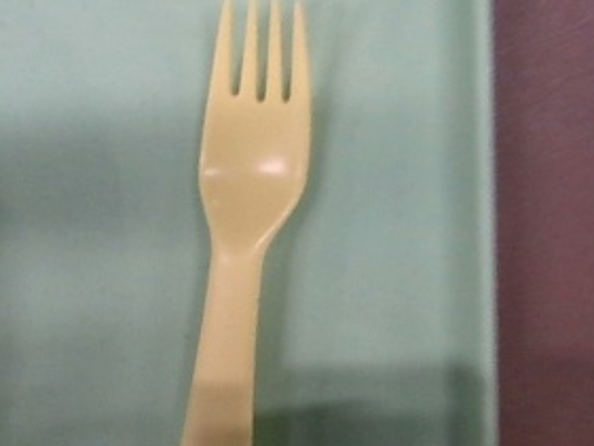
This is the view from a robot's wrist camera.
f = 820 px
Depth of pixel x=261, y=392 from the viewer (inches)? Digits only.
7.8
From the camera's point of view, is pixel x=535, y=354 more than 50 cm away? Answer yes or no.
No.
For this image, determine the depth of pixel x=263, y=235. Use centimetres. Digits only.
18.8
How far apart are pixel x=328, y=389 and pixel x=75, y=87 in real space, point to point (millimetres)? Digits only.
94
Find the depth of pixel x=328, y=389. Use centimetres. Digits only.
19.7
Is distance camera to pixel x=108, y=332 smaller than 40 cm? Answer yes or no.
Yes.
